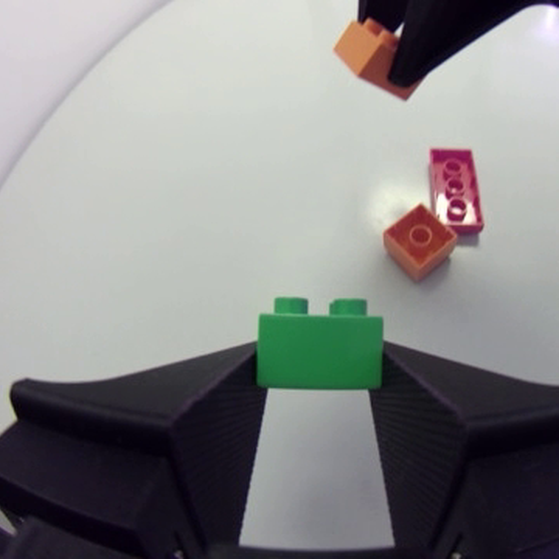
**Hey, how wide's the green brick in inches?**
Roughly 0.8 inches

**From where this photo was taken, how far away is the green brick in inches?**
Roughly 3.8 inches

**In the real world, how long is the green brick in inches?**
Roughly 1.4 inches

